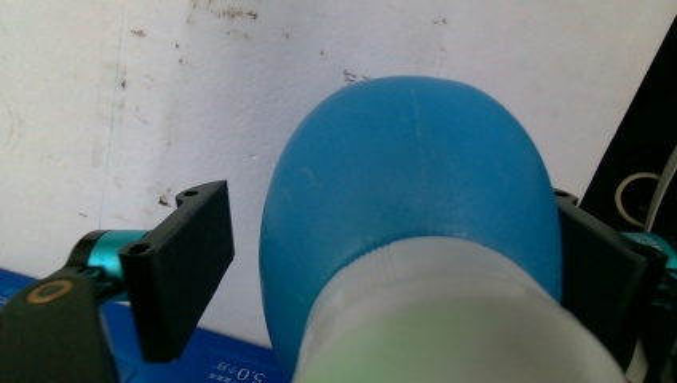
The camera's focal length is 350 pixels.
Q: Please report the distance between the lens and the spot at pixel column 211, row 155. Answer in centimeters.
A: 21.8 centimeters.
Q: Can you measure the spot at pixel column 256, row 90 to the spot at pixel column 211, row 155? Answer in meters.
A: Somewhere around 0.050 meters.
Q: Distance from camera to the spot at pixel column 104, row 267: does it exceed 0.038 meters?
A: Yes.
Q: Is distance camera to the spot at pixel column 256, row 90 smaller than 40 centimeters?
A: Yes.
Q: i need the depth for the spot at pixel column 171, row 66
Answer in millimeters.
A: The depth is 205 millimeters.
